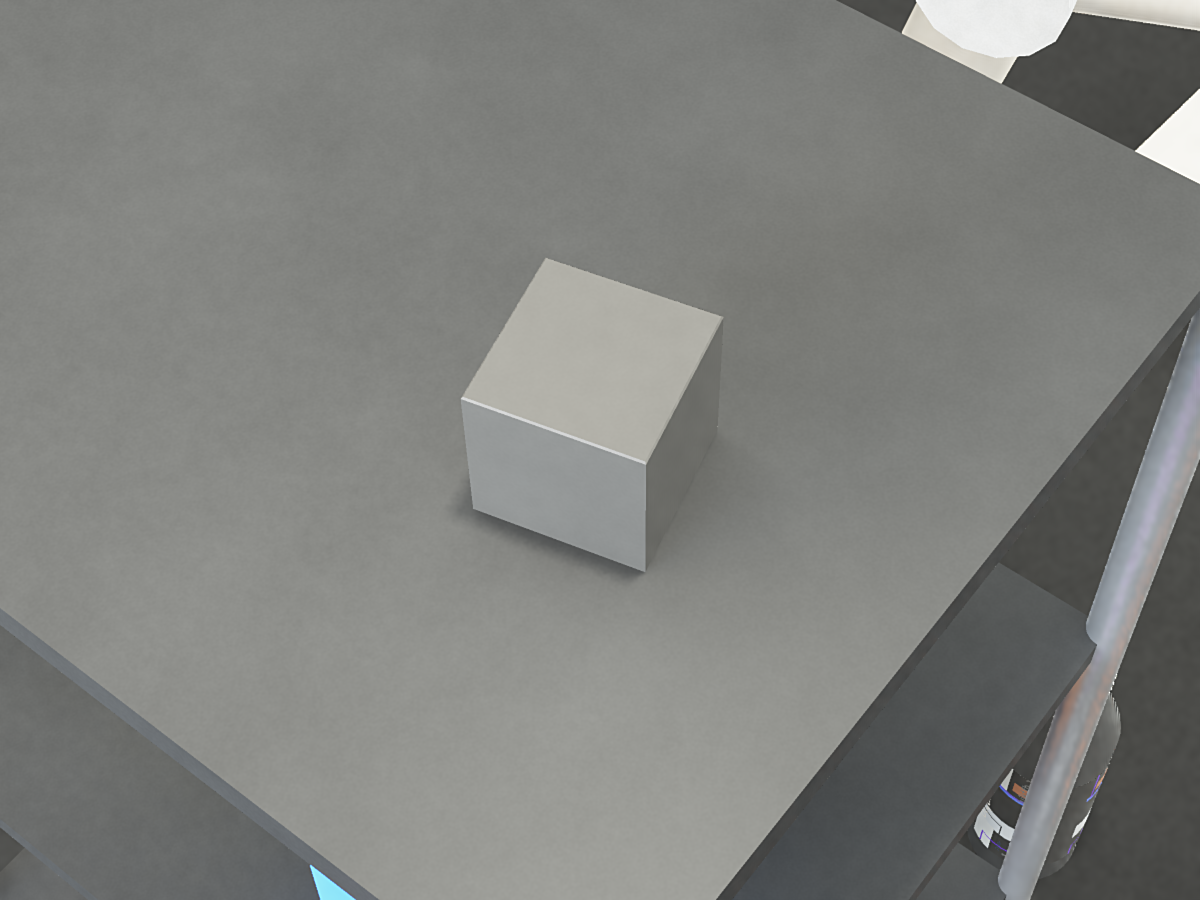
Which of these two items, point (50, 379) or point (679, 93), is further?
point (679, 93)

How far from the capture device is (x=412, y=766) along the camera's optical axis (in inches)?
14.97

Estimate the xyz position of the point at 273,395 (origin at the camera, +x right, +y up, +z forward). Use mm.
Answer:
(-68, 11, 430)

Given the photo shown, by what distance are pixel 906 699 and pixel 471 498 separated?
216 mm

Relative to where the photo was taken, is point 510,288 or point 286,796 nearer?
point 286,796

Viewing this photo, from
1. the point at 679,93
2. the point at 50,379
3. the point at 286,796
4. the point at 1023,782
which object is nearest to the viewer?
the point at 286,796

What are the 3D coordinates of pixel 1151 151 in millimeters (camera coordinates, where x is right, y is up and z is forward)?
(288, 156, 1087)

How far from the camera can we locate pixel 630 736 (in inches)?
15.09

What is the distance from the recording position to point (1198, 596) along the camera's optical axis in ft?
3.390

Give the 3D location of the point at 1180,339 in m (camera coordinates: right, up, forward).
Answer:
(0.315, 0.060, 1.127)

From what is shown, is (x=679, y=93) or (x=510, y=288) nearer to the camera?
(x=510, y=288)

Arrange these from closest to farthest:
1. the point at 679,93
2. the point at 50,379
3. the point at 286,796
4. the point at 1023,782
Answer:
1. the point at 286,796
2. the point at 50,379
3. the point at 679,93
4. the point at 1023,782

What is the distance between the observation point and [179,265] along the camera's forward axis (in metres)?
0.451

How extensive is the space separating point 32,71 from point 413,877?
0.225m

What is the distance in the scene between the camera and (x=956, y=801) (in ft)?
1.869

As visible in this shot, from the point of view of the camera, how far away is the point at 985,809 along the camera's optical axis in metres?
0.923

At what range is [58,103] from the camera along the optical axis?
1.573 feet

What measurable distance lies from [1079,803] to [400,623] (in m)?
0.560

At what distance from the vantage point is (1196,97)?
110.9 cm

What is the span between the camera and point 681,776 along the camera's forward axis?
0.378m

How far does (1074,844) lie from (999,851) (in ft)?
0.114

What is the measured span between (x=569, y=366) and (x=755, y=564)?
0.181 ft

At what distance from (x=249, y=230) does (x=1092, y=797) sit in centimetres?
56.2
